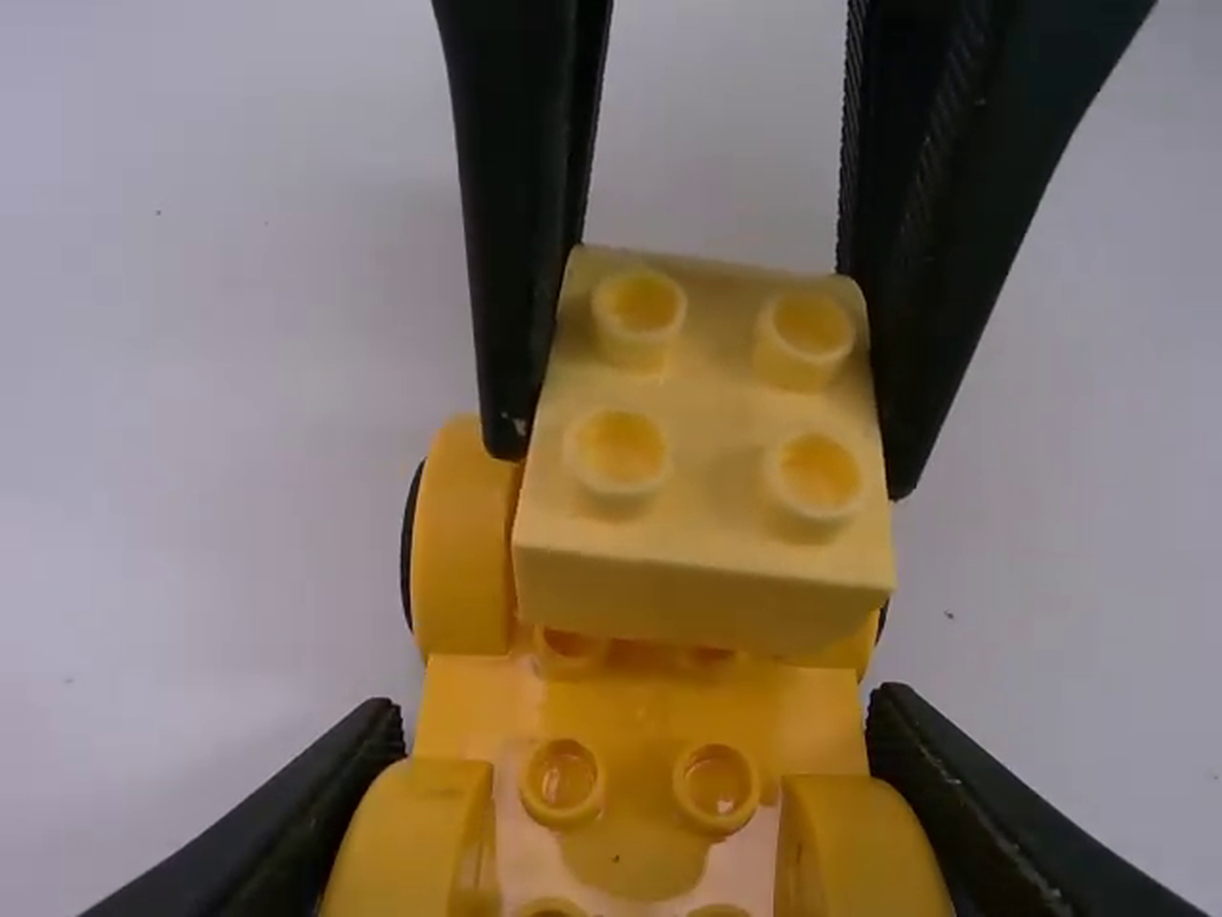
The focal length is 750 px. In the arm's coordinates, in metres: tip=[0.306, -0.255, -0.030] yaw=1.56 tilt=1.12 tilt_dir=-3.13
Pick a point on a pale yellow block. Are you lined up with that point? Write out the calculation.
Pale yellow block: at (707, 518)
Going straight down, the gripper lands at: (631, 736)
Gap right in the image ≈ 0.009 m
Gap up in the image ≈ 0.006 m
Image right, in the arm's axes = (cos(yaw), sin(yaw)) = (cos(1.56), sin(1.56)) = (0.011, 1.000)
Image up, in the arm's axes = (-sin(yaw), cos(yaw)) = (-1.000, 0.011)
Move = gap right * image right + gap up * image up = 0.009 * (0.011, 1.000) + 0.006 * (-1.000, 0.011) = (-0.006, 0.009) m
New position = tip + move = (0.306, -0.255) + (-0.006, 0.009) = (0.300, -0.246) m
Distance to move = sqrt((-0.006)^2 + 0.009^2) = 0.011 m
Lined up (within 0.02 m)? 0.011 < 0.02, so yes
